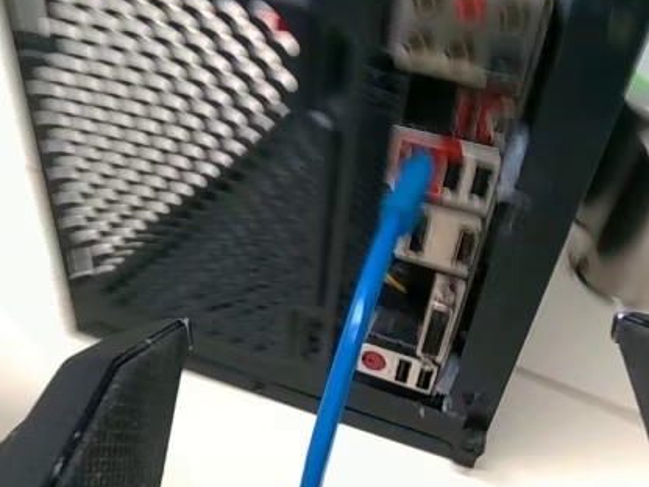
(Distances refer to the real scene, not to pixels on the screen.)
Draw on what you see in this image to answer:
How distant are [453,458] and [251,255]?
4.54 inches

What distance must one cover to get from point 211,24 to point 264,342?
0.12 metres

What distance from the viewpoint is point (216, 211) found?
8.41 inches

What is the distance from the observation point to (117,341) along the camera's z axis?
8.7 cm

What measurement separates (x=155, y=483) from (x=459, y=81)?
0.417 ft

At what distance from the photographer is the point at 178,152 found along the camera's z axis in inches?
8.05

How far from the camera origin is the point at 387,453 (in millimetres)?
245

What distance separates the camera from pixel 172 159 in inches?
8.16

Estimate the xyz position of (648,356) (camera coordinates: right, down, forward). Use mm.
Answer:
(49, 17, 91)

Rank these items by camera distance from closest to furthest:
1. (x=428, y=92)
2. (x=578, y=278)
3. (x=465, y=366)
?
1. (x=428, y=92)
2. (x=465, y=366)
3. (x=578, y=278)

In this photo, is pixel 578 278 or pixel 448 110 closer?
pixel 448 110

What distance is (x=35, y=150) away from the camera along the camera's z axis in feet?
0.73

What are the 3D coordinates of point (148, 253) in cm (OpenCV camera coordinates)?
(-6.6, 0.4, 23.5)

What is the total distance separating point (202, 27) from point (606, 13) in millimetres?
106

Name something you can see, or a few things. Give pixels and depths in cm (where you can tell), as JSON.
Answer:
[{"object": "port", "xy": [426, 153], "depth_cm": 18.0}, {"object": "blue ethernet cable", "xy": [353, 361]}, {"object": "green-topped metal can", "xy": [646, 194], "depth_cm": 31.2}]

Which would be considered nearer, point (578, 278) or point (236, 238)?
point (236, 238)

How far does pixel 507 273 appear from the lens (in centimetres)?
19.4

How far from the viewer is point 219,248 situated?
0.22 m
